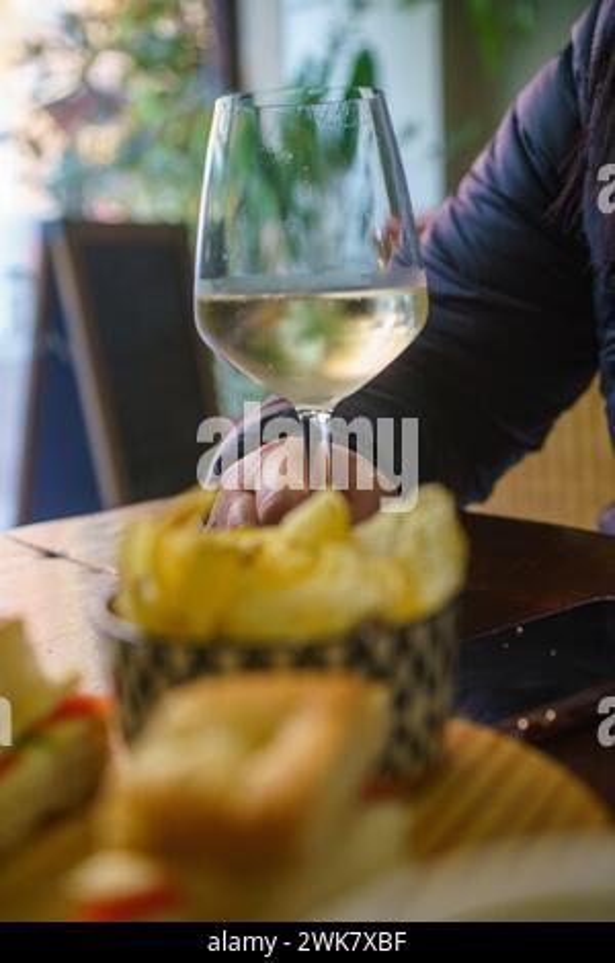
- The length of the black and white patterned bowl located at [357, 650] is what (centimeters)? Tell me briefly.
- Maybe 10.3 cm.
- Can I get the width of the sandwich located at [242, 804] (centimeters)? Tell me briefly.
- Roughly 6.9 cm.
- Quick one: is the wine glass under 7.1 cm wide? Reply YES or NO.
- NO
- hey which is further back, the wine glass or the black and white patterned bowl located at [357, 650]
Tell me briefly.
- Farther: the wine glass
